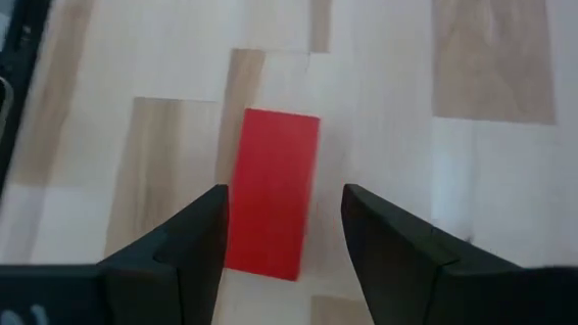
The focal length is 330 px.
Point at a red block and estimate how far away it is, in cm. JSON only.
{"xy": [276, 192], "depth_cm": 11.8}
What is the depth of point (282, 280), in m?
0.121
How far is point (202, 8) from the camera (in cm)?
15.0
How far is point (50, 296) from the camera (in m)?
0.036
